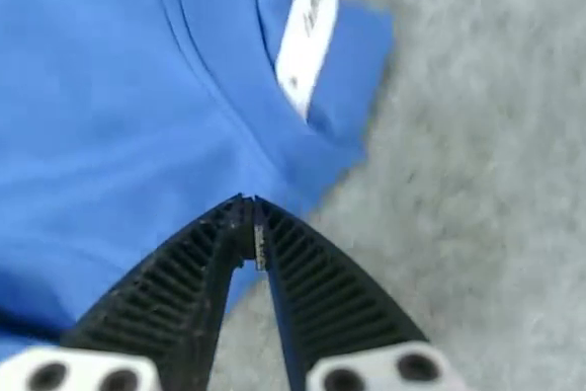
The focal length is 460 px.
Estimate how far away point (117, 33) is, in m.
0.135
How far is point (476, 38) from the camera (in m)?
0.137
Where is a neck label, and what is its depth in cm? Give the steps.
Position in the image: (306, 36)
Opposite edges: (281, 41), (326, 53)
Size in pixels = sqrt((326 - 281)**2 + (53 - 41)**2) = 47 px
Physical size ~ 1.4 cm
Depth = focal length * physical size / size in pixels = 460 * 1.4 / 47 = 13.7 cm
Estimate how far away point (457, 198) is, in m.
0.158
